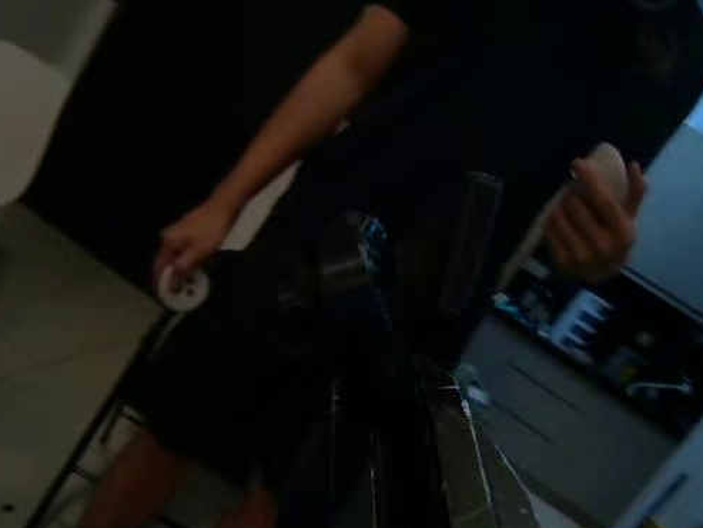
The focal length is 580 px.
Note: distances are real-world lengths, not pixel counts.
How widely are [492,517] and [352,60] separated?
0.82 metres

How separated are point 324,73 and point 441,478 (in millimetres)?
811

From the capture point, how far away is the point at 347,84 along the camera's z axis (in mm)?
818

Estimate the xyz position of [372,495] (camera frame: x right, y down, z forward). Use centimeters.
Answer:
(0.3, 3.2, 8.0)

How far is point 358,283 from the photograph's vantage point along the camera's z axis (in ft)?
0.28

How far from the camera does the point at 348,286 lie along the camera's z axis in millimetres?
84

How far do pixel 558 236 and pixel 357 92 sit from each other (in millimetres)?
387

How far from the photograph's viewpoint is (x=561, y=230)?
555 mm

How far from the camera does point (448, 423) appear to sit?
8.0cm

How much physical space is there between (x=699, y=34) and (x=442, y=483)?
885 millimetres

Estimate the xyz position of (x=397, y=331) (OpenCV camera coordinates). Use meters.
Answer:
(0.007, 0.011, 0.092)

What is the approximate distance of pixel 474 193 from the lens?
105mm

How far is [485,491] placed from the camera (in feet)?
0.23

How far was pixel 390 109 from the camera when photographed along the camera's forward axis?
77.9 centimetres

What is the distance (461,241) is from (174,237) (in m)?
0.69

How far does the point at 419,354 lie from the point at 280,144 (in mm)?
730

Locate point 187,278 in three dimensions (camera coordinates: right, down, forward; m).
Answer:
(-0.216, 0.020, 0.764)

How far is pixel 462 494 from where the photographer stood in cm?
7.3
